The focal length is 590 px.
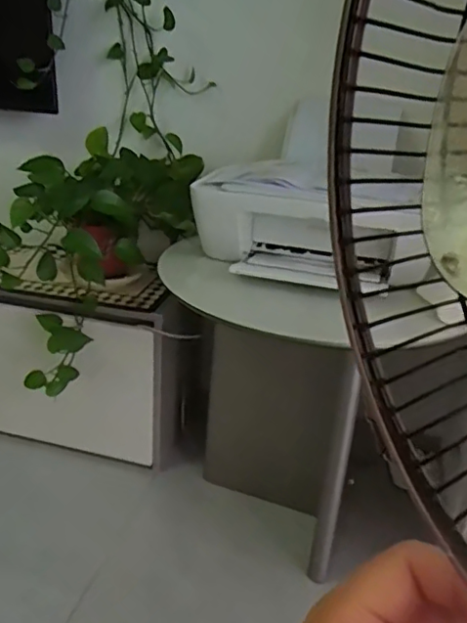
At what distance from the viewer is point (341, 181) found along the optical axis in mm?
185

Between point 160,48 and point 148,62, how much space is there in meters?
0.07

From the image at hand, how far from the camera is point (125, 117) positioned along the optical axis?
4.248 ft

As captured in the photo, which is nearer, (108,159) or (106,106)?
(108,159)

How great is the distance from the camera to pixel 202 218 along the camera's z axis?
39.87 inches

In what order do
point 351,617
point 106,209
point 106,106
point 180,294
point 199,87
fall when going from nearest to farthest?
point 351,617, point 180,294, point 106,209, point 199,87, point 106,106

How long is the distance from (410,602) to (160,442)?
117.2 cm

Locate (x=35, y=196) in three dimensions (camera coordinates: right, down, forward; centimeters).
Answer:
(-39.2, -22.8, 115.3)

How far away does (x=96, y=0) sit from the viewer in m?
1.20

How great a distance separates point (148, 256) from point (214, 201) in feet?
0.99

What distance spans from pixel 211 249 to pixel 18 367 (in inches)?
33.53

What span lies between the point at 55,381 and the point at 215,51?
0.76 m

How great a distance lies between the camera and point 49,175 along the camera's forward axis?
3.779ft

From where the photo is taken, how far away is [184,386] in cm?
140.0

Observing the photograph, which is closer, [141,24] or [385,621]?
[385,621]

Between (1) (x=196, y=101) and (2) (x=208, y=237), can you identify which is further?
(1) (x=196, y=101)

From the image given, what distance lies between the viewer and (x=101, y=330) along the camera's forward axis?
1.20m

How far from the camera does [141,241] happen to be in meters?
1.20

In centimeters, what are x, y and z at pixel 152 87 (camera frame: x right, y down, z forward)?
(-17.5, -48.4, 127.2)

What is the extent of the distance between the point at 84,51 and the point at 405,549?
126.6 centimetres

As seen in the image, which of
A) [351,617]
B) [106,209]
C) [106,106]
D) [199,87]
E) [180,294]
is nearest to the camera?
[351,617]

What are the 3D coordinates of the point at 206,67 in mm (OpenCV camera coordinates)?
(-58, -515, 1250)

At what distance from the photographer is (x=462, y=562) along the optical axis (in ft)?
0.59
